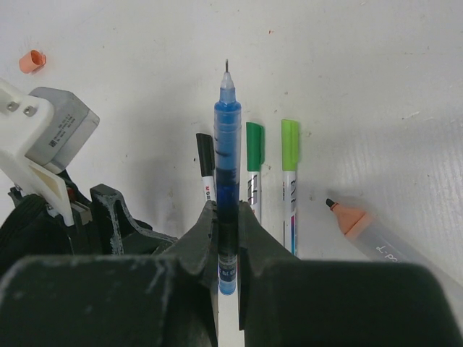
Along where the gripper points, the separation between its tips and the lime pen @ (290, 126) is 8.7 cm.
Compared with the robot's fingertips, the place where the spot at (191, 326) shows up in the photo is lower.
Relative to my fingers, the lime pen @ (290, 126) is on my right.
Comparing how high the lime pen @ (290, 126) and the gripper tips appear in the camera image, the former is higher.
